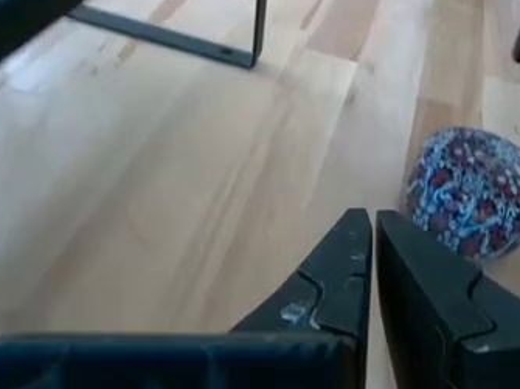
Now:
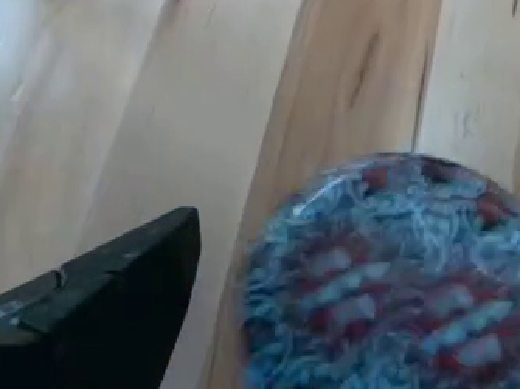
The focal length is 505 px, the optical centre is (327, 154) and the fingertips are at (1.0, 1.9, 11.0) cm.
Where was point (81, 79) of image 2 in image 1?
[304, 123]
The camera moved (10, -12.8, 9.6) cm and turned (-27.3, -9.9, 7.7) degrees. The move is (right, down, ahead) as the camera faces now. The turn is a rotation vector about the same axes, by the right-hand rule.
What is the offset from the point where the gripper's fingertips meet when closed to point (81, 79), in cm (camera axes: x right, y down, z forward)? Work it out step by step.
Same point in image 1: (304, 123)
Lens distortion: small
Without the rotation = (304, 123) rotated by (27.3, 9.9, -7.7) degrees = (374, -151)
Shift in x = 374 - 81 = 293 px
Pixels from centre = 374 - 327 = 47 px
Depth = (focal length × move right - pixels from centre × move ahead) / shift = (505 × 10 - 47 × 9.6) / 293 = (5050 - 451.2) / 293 = 4598.8 / 293 = 15.7 cm
Right of the camera = (x - centre x) × depth / focal length = (81 - 327) × 15.7 / 505 = -7.6 cm
Down from the camera = (y - centre y) × depth / focal length = (79 - 154) × 15.7 / 505 = -2.3 cm
Offset = (right, down, depth) - fingertips = (-7.6, -2.3, 15.7) - (1.0, 1.9, 11.0) = (-8.6, -4.2, 4.7) cm
Between the fingers? no
